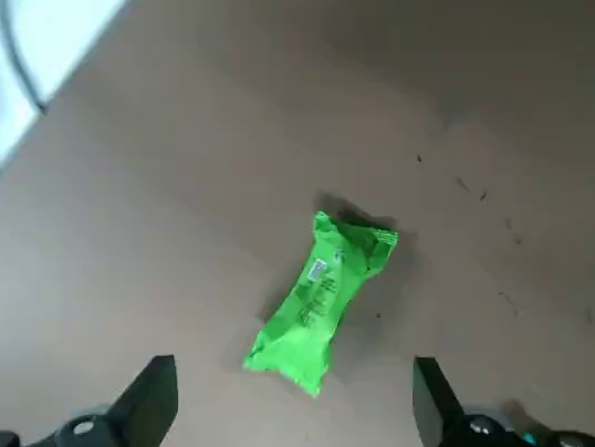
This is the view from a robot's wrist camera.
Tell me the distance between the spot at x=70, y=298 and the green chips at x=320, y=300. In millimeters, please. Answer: Estimated: 199 mm.
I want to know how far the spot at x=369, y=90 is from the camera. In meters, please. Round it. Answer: Depth: 0.33 m.
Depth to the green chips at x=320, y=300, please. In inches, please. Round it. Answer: It's roughly 11 in from the lens.
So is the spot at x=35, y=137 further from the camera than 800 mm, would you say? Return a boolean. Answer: false
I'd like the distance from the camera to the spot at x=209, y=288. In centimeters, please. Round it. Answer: The camera is 34 cm from the spot at x=209, y=288.
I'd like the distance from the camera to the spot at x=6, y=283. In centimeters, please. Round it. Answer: The spot at x=6, y=283 sits about 35 cm away.
